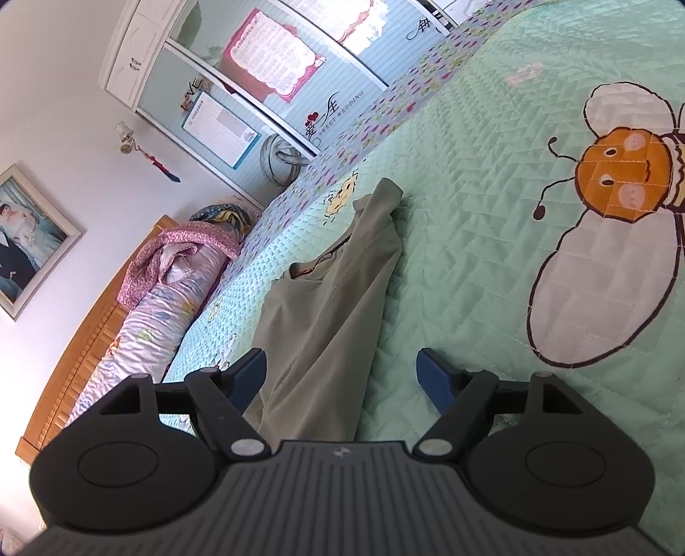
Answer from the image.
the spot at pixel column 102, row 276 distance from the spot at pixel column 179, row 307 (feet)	2.9
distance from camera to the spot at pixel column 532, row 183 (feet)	0.5
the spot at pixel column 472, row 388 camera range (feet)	0.3
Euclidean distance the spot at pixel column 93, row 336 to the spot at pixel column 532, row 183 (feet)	6.1
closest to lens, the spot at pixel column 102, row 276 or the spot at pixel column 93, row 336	spot at pixel column 93, row 336
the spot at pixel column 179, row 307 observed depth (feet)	4.0
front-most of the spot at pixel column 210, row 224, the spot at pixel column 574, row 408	spot at pixel column 574, row 408
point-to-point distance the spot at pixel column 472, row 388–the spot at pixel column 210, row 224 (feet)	5.1
